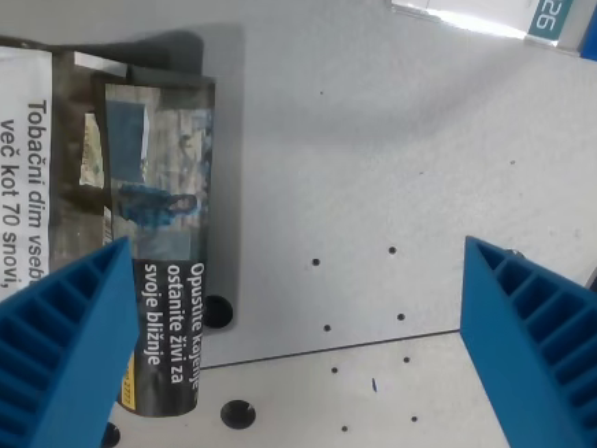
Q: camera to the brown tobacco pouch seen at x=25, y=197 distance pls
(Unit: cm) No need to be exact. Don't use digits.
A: thirty-seven centimetres
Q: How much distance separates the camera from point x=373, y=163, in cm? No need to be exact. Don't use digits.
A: thirty-seven centimetres
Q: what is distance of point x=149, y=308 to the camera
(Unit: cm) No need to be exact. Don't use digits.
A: thirty-five centimetres
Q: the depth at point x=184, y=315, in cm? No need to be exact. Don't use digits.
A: thirty-five centimetres
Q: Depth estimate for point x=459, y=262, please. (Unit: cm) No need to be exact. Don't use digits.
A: thirty-nine centimetres
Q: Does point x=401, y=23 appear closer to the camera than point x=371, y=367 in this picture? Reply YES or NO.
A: YES
